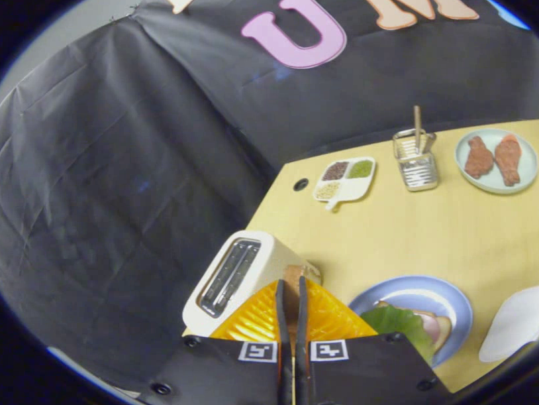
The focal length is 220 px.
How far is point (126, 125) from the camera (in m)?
0.594
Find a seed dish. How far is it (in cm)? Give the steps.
Location: (345, 180)
Edge pixels: (313, 195), (375, 168)
Apparent span = sqrt((375 - 313)**2 + (195 - 168)**2) = 68 px
True span ~ 18.1 cm
Depth = focal length * true span / apparent span = 220 * 18.1 / 68 = 58.6 cm
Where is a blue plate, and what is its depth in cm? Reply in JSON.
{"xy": [447, 299], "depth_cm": 21.9}
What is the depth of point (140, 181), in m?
0.649
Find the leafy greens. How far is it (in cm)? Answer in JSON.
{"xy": [398, 323], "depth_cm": 22.3}
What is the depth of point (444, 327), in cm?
18.1
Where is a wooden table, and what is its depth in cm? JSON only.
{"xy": [447, 236], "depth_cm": 30.8}
